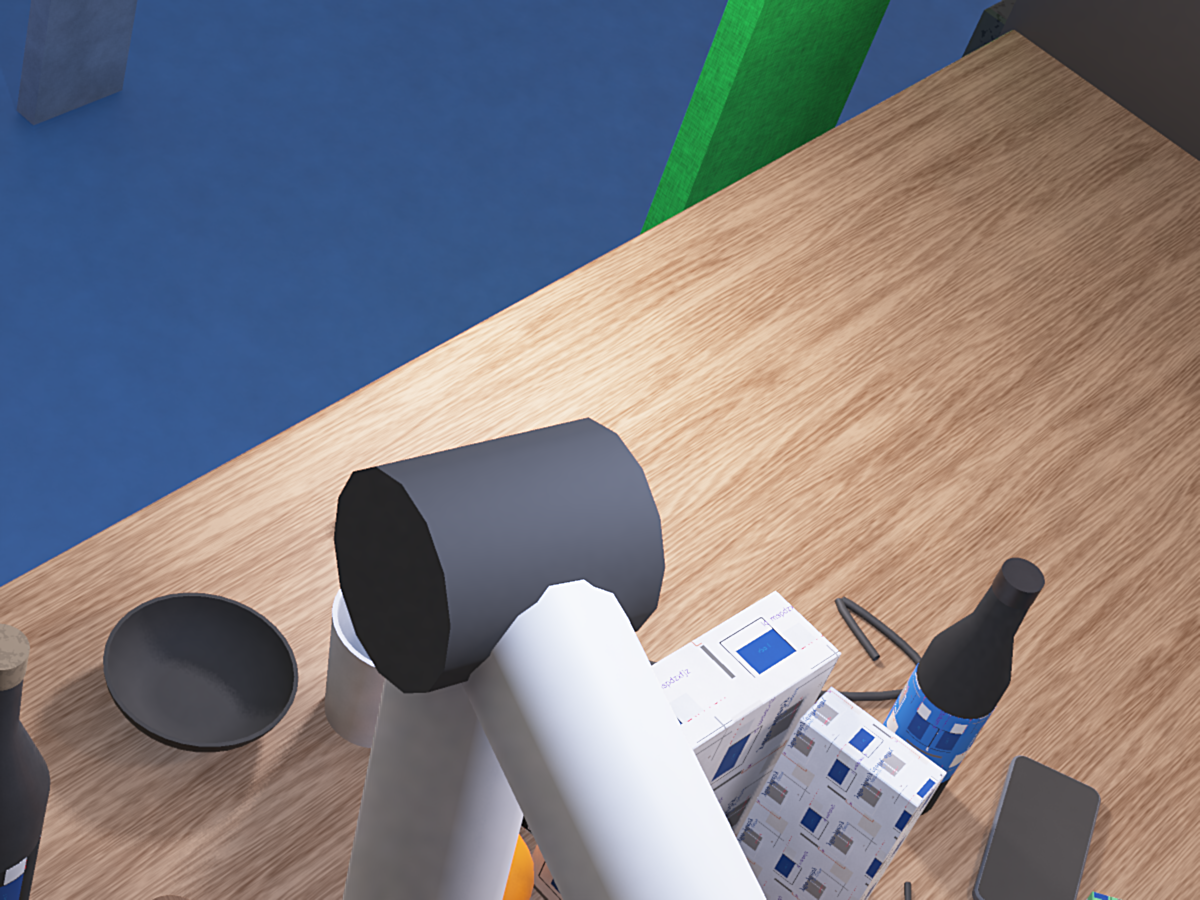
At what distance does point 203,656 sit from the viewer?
161.6 centimetres

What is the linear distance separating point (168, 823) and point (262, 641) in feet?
0.497

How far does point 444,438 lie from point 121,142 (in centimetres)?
167.8

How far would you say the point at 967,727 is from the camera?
1.623m

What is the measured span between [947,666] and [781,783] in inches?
6.02

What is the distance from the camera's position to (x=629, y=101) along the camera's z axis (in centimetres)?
375.9

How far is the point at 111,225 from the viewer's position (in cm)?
323.3

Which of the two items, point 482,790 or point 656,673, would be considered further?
point 656,673

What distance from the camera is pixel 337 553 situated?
1.110 m

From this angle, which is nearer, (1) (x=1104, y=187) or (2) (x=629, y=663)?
(2) (x=629, y=663)

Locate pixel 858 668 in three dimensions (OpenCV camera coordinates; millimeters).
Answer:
(193, 163, 1782)

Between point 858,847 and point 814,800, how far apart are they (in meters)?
0.040

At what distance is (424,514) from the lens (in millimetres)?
1032

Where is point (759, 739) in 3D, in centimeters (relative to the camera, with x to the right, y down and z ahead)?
(10.1, 18.4, 151.5)

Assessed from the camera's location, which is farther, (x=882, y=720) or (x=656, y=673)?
(x=882, y=720)

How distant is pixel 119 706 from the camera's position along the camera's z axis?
60.38 inches

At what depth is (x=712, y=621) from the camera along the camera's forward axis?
5.821 ft
